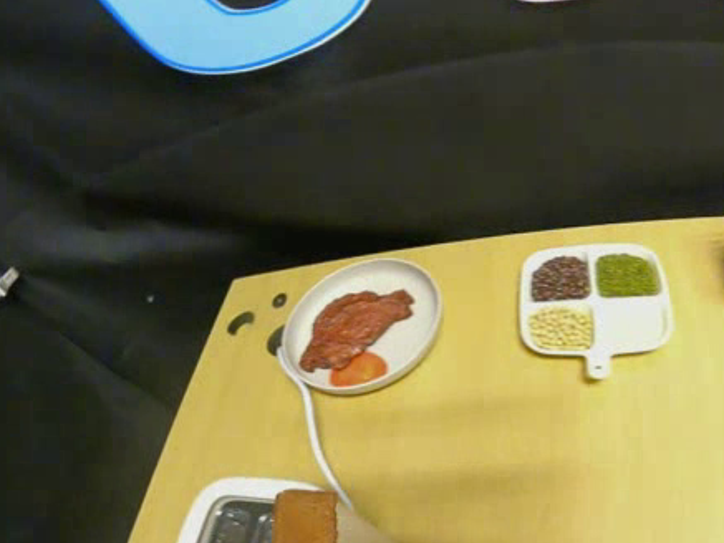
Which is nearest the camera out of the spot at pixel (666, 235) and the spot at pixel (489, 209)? The spot at pixel (666, 235).
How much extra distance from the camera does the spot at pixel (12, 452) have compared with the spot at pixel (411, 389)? 5.6 in.
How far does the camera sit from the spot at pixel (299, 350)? 26.1 in.
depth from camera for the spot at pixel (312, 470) 20.9 in.
